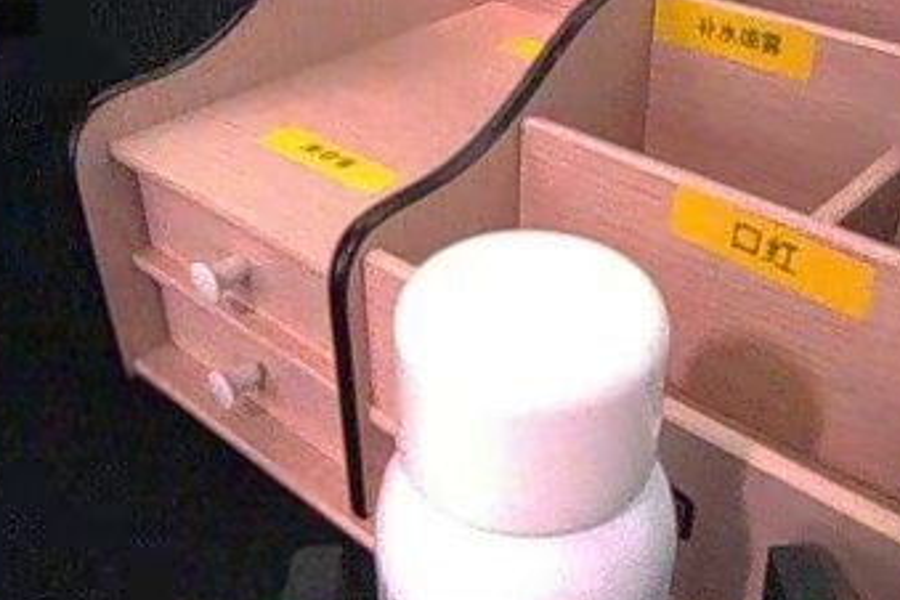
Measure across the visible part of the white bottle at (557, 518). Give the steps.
Physical size ~ 4.2 cm
Edges: (377, 523), (674, 515)
Size in the image = sqrt((674 - 377)**2 + (523 - 515)**2) = 297 px
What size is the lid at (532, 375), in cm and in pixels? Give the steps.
Physical size ~ 4.0 cm
Edges: (532, 232), (532, 534)
Size in the image = 534 - 232 = 302 px
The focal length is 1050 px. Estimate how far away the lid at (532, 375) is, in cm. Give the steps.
Depth = focal length * physical size / size in the image = 1050 * 4.0 / 302 = 13.9 cm
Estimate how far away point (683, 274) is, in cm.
25.6
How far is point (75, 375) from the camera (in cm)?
34.6
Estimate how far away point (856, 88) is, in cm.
27.0
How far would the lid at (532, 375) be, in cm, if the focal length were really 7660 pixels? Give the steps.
Depth = focal length * physical size / size in the image = 7660 * 4.0 / 302 = 101.5 cm
